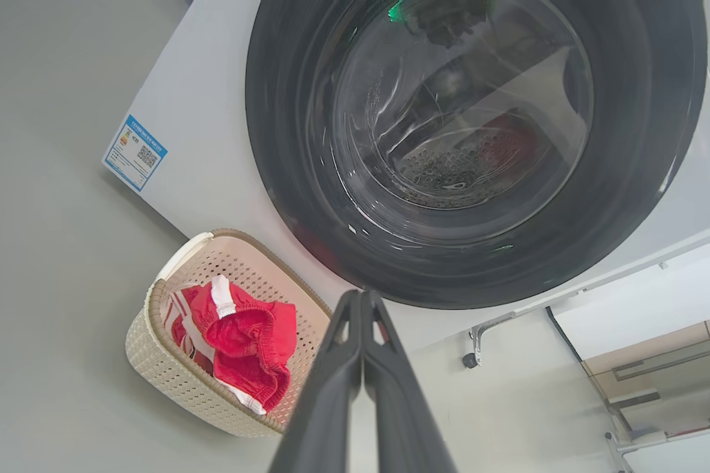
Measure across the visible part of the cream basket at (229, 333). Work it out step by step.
Actual size: about 21.8 cm
Opposite edges: (190, 412), (270, 252)
Size in pixels = sqrt((270 - 190)^2 + (412 - 252)^2) = 179 px
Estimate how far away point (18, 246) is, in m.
0.372
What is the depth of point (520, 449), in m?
1.186
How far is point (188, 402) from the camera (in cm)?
35.4
